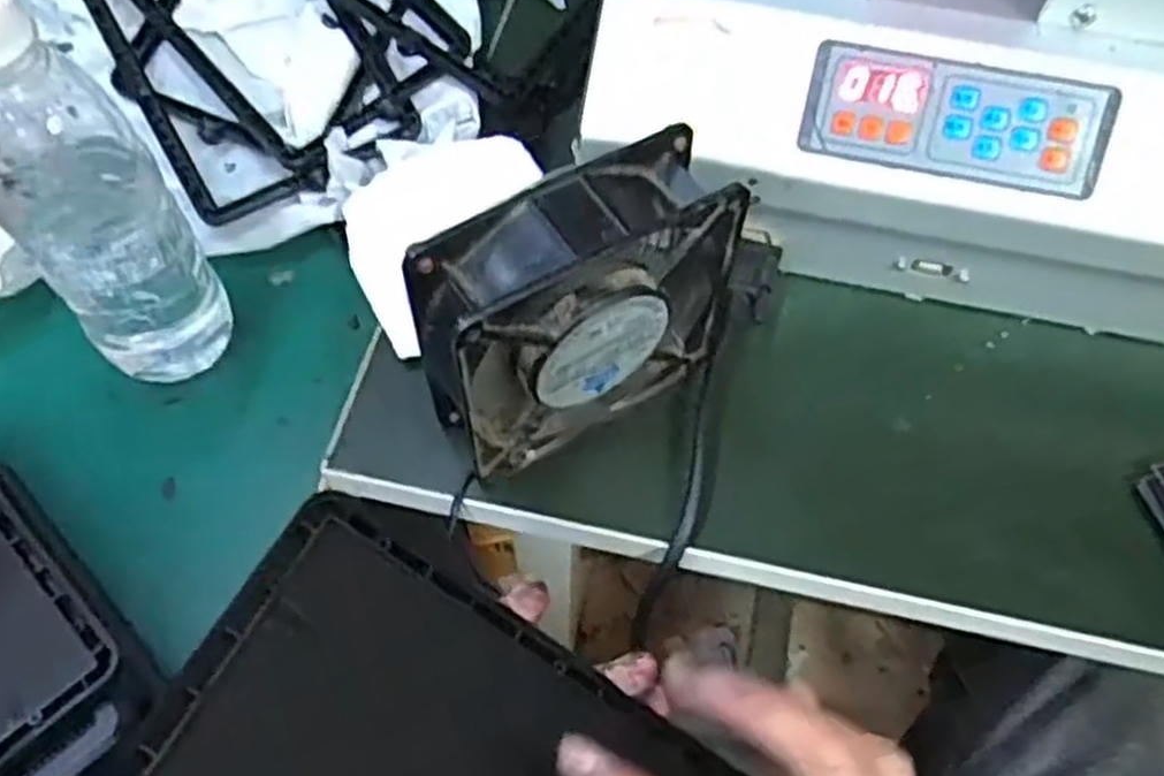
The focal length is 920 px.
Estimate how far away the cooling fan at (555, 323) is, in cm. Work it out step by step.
Edges: (421, 367), (749, 190)
Actual span ≈ 14.6 cm
Span in the image = sqrt((749 - 421)^2 + (367 - 190)^2) = 373 px
Distance = focal length * actual span / span in the image = 920 * 14.6 / 373 = 36.0 cm
